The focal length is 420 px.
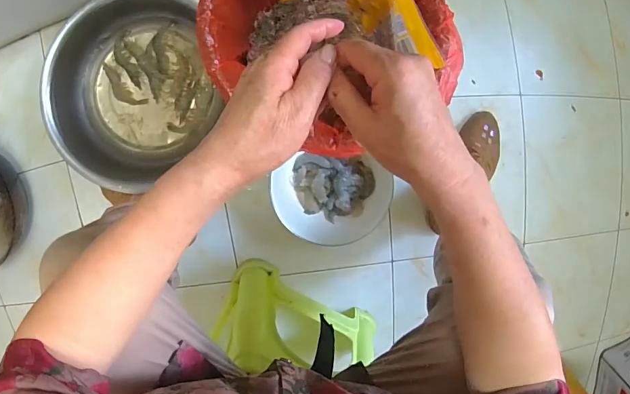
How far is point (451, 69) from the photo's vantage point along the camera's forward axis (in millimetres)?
445

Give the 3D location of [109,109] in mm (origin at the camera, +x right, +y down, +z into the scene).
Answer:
(-363, -171, 684)

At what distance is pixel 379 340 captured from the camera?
81.2cm

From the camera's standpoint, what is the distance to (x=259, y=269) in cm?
76.5

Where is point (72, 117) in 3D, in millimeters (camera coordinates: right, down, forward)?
(-418, -156, 641)

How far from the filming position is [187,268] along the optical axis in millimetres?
833

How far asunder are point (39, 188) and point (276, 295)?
0.525 metres

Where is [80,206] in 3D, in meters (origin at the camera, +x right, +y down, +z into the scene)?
(-0.460, 0.008, 0.733)

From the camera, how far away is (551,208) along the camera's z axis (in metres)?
0.800

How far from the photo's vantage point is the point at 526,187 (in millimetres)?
778

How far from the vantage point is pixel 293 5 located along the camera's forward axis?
570 mm

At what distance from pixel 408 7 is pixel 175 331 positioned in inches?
16.35

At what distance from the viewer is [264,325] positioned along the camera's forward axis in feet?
2.050

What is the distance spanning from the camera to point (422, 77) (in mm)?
257
